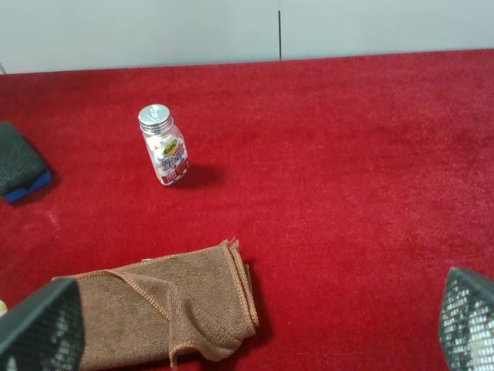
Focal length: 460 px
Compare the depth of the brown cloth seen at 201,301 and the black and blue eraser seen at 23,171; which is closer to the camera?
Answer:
the brown cloth
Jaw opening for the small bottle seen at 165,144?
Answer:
40 millimetres
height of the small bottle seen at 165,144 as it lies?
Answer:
86 millimetres
